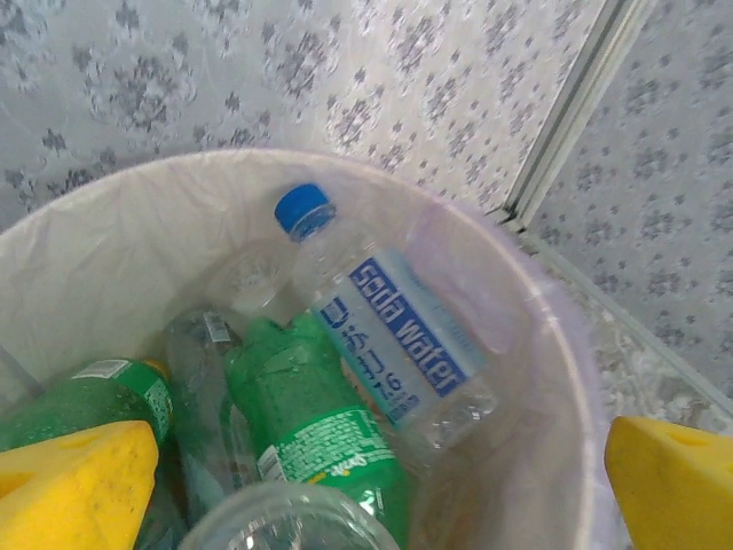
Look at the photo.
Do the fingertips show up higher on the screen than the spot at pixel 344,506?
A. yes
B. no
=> A
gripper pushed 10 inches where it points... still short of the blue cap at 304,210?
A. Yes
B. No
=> B
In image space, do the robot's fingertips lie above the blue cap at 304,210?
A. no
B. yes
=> A
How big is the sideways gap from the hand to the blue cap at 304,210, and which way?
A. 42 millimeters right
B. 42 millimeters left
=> B
